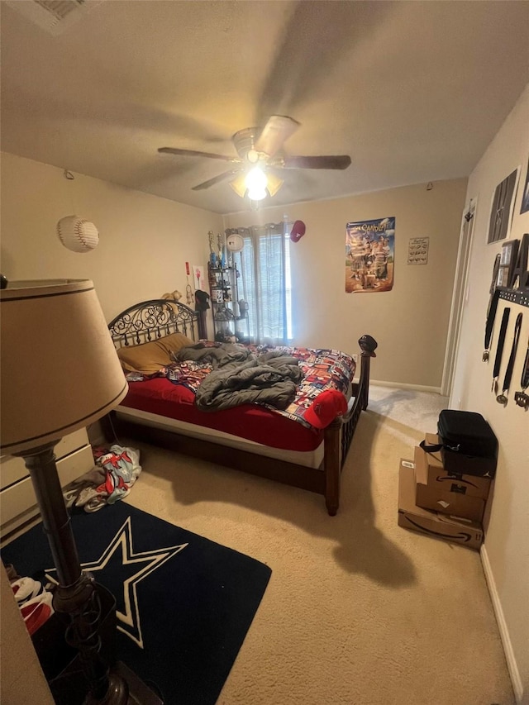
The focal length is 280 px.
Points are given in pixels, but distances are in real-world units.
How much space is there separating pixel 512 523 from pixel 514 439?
0.36 meters

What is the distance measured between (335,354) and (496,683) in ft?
7.73

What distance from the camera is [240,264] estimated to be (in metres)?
4.37

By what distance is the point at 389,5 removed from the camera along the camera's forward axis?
1041 mm

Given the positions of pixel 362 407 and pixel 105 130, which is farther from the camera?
pixel 362 407

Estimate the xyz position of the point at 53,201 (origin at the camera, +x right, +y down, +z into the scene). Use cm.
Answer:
(-176, -126, 237)

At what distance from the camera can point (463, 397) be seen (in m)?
2.46

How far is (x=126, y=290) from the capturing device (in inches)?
120

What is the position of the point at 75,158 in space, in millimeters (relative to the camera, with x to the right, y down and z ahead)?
(-1485, -1527, 2232)

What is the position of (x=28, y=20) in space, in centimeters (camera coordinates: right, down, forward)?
(-86, -120, 103)

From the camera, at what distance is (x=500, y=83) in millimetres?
1499

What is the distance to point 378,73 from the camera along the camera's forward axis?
1.40 metres

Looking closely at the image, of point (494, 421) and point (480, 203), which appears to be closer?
point (494, 421)

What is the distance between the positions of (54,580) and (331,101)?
3111mm

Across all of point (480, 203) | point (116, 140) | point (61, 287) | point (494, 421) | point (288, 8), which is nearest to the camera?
point (61, 287)

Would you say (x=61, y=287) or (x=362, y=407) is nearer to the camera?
(x=61, y=287)

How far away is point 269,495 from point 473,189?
333cm

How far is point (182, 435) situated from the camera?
7.85 ft

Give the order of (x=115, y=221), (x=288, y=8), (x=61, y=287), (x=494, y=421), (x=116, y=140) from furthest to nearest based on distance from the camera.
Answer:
(x=115, y=221)
(x=116, y=140)
(x=494, y=421)
(x=288, y=8)
(x=61, y=287)

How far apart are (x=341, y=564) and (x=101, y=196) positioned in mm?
3544

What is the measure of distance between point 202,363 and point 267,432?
1330 millimetres

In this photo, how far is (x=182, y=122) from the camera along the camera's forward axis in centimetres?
176

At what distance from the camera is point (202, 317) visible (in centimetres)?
418
